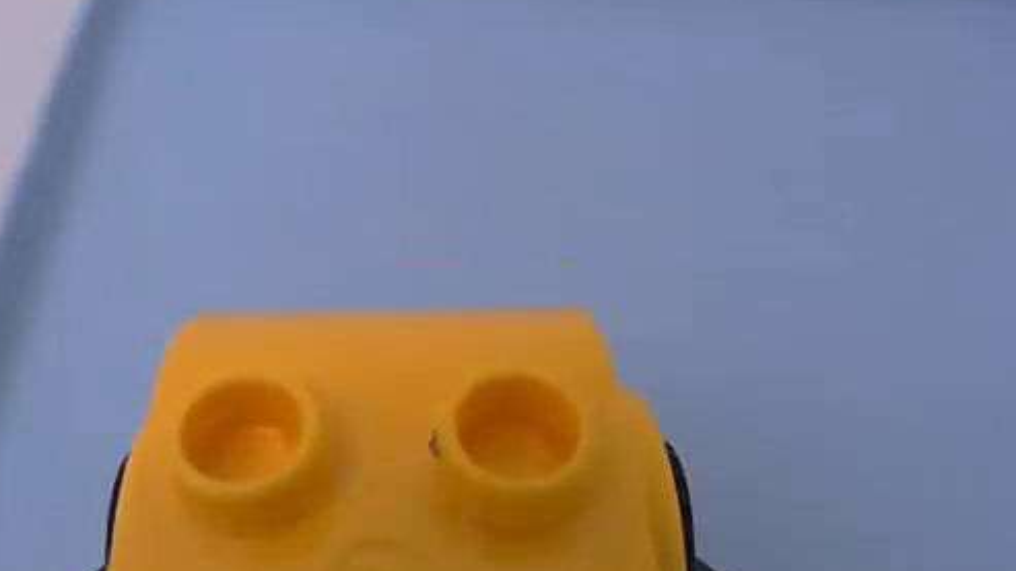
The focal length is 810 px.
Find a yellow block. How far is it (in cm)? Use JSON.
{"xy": [398, 567], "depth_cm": 6.6}
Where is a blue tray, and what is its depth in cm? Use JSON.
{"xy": [763, 151], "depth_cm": 17.6}
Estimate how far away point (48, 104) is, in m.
0.188
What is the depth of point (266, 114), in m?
0.184
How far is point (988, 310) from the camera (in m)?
0.157
